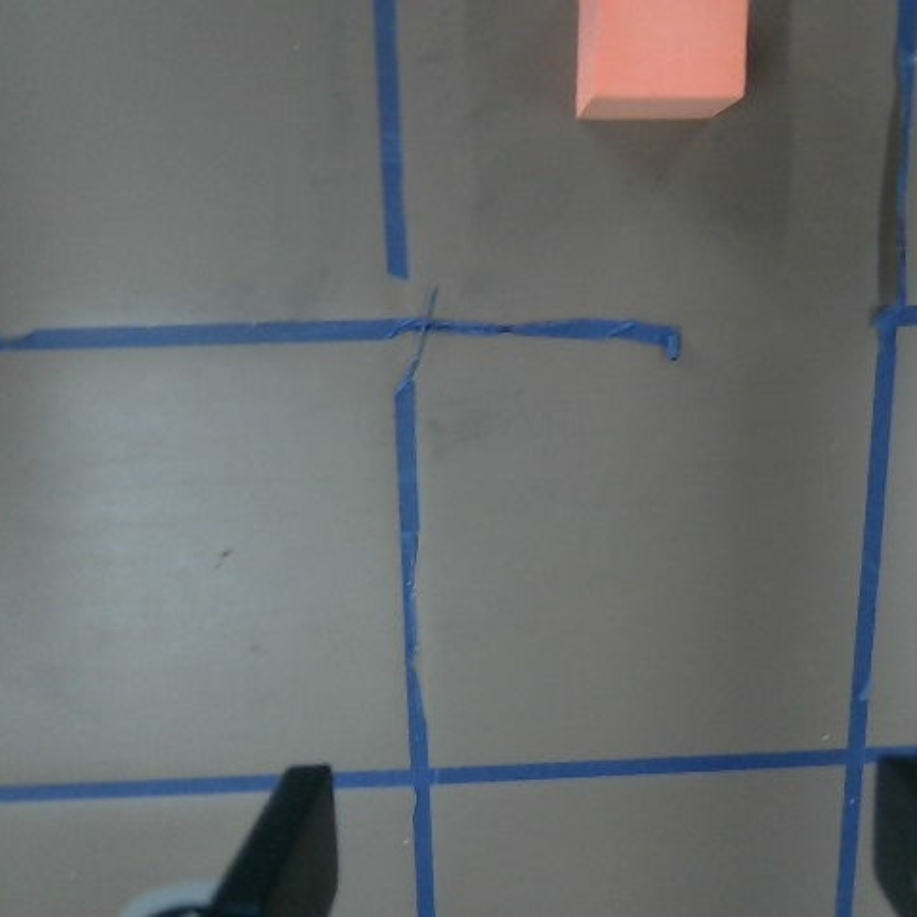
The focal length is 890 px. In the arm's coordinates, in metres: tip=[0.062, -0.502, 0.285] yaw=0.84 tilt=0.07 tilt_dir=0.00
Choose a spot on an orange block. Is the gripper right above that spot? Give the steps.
Orange block: at (663, 50)
Spot straight below the gripper: (534, 485)
Error right in the image: about 0.053 m
Error up in the image: about 0.186 m
Image right, in the arm's axes = (cos(yaw), sin(yaw)) = (cos(0.84), sin(0.84)) = (0.667, 0.745)
Image up, in the arm's axes = (-sin(yaw), cos(yaw)) = (-0.745, 0.667)
Move = error right * image right + error up * image up = 0.053 * (0.667, 0.745) + 0.186 * (-0.745, 0.667) = (-0.103, 0.164) m
New position = tip + move = (0.062, -0.502) + (-0.103, 0.164) = (-0.041, -0.338) m
Length of the move = sqrt((-0.103)^2 + 0.164^2) = 0.194 m
Lined up (within 0.02 m)? 0.194 >= 0.02, so no
